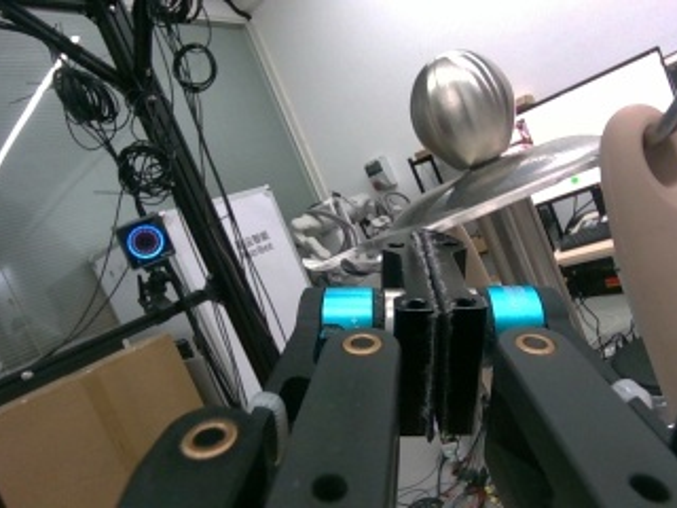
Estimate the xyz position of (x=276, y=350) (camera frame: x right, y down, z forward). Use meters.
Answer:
(-0.205, 0.322, 1.562)

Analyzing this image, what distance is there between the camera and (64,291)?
2693 mm

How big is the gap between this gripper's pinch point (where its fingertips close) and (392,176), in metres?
3.378

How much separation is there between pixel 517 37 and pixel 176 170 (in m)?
2.181

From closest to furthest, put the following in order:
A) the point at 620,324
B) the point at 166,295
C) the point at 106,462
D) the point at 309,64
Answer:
the point at 166,295, the point at 106,462, the point at 620,324, the point at 309,64

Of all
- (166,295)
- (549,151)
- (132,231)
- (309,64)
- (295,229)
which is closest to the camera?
(549,151)

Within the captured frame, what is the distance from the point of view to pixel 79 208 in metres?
2.819

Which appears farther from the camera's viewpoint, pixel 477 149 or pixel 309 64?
pixel 309 64

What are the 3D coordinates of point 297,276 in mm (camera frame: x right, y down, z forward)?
(-233, 129, 2699)

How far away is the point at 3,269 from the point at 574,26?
3.340m

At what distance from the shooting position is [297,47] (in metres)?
3.603

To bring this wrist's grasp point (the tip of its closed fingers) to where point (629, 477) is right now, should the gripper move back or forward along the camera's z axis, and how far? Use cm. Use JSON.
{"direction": "back", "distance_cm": 6.7}

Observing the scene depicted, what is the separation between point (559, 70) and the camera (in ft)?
8.317

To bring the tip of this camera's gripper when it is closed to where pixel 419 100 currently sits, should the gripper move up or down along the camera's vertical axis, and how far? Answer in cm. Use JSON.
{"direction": "up", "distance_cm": 5.3}

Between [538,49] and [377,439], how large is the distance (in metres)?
3.026

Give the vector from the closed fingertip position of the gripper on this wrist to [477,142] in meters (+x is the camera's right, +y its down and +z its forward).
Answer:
(0.025, -0.040, 0.024)

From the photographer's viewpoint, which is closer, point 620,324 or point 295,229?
point 620,324

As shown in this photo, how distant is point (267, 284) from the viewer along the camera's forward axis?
2.484m

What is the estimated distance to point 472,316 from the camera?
80 mm

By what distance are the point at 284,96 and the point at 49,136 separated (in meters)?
1.708

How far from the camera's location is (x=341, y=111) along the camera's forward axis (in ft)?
11.539

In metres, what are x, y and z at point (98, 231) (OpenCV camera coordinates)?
(-1.431, -0.133, 2.859)

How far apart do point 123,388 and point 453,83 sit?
211.3 centimetres

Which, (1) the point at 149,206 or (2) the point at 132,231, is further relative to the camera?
(1) the point at 149,206

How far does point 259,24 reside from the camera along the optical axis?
375.5 cm

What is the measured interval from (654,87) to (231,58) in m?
3.088

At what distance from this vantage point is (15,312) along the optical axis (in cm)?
253.2
